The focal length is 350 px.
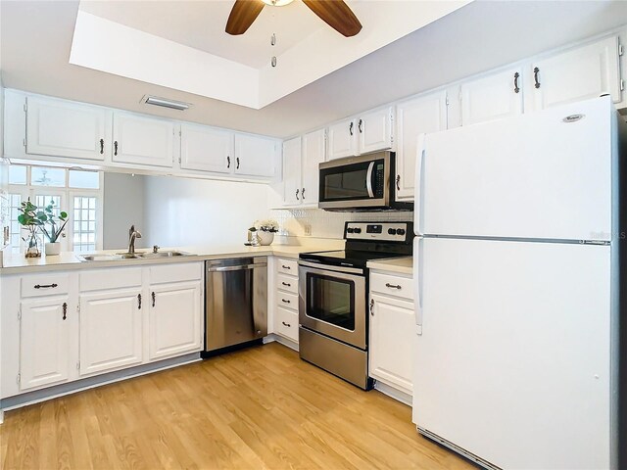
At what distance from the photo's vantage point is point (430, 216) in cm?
181

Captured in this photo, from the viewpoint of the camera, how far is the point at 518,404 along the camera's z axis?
1.50 m

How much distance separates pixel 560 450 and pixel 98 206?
6374 mm

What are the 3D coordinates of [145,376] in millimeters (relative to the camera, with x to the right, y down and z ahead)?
(-1292, 1089, 2680)

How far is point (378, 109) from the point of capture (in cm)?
277

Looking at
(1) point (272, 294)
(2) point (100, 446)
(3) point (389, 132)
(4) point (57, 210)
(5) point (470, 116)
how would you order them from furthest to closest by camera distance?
(4) point (57, 210) > (1) point (272, 294) > (3) point (389, 132) > (5) point (470, 116) > (2) point (100, 446)

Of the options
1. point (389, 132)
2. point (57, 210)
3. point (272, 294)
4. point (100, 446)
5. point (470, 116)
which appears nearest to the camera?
point (100, 446)

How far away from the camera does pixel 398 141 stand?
8.62 ft

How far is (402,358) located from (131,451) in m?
1.58

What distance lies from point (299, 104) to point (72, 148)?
1.74m

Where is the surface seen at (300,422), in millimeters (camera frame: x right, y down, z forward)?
(-78, 1107, 2057)

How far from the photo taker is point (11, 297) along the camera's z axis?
7.01ft

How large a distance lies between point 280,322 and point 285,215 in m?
1.34

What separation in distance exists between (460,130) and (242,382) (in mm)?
2202

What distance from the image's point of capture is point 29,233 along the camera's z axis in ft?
8.65

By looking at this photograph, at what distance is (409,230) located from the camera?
9.13 feet

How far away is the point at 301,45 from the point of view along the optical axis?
2.38 meters

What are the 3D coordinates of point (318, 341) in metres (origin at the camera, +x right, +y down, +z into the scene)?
(0.04, 0.85, 2.79)

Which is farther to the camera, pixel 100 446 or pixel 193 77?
pixel 193 77

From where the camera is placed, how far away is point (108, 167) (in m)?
2.87

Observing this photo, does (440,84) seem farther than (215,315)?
No

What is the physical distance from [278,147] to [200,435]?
2817 mm
